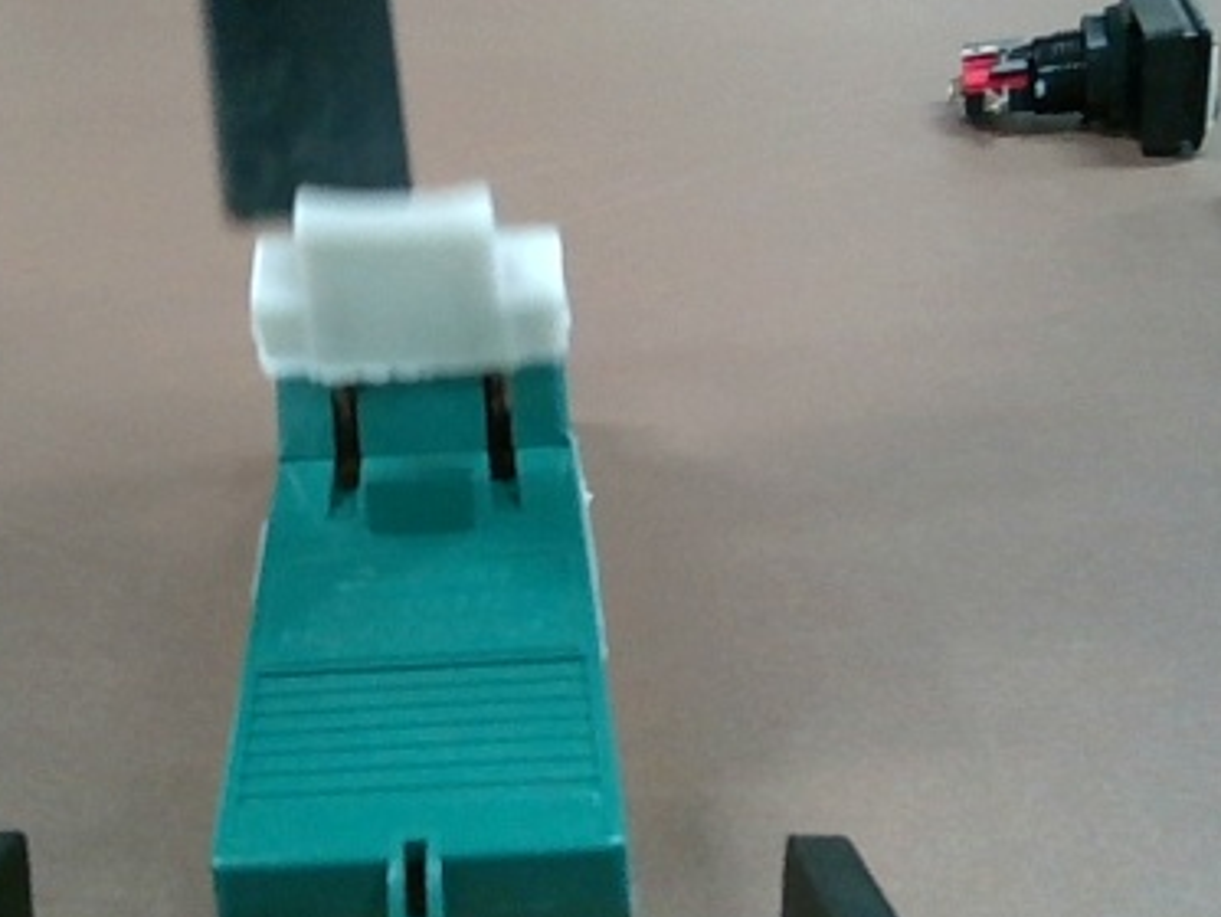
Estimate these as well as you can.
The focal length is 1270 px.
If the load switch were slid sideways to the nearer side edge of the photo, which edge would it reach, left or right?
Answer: left
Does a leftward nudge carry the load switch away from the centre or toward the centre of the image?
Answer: away from the centre
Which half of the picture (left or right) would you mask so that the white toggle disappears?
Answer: left
